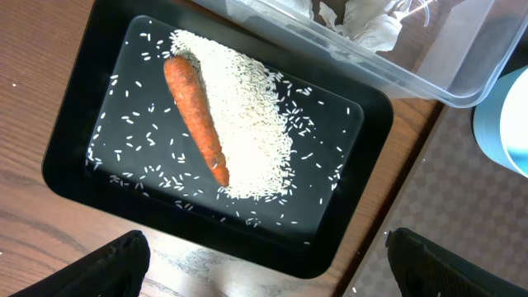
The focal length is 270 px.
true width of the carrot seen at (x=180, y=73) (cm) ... 2.4
